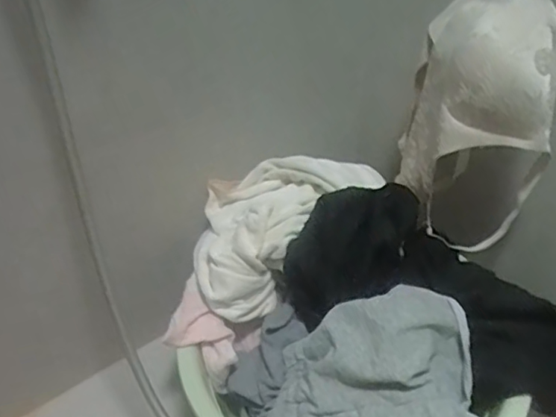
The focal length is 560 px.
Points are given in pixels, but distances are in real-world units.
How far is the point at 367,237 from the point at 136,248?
380mm

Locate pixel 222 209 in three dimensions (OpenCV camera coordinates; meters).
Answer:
(-0.087, 0.001, 0.860)

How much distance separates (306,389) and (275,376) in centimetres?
7.1

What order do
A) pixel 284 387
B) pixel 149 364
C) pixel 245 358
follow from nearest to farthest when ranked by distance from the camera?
pixel 284 387
pixel 245 358
pixel 149 364

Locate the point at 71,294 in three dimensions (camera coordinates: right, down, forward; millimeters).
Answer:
(-278, 116, 742)

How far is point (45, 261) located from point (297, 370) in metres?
0.352

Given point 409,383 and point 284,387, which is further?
point 284,387

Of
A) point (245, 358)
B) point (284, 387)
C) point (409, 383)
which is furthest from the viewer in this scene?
point (245, 358)

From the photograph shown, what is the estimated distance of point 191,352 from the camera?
0.747m

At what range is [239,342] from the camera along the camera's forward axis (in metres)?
0.827

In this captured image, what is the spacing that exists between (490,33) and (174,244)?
562 millimetres

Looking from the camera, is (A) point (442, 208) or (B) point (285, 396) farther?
(A) point (442, 208)

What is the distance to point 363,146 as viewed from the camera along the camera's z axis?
1.131 m

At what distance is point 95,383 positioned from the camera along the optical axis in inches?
35.21

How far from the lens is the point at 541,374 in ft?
2.400

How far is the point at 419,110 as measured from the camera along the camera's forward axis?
0.808 metres

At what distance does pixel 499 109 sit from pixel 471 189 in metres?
0.169

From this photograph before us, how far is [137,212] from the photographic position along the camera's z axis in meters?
0.867

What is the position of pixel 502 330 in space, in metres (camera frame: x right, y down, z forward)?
(0.293, 0.159, 0.735)

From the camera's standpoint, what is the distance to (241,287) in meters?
0.756

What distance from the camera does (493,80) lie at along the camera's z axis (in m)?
0.667

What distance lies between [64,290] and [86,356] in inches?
6.46

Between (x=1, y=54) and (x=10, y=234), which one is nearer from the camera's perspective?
(x=1, y=54)
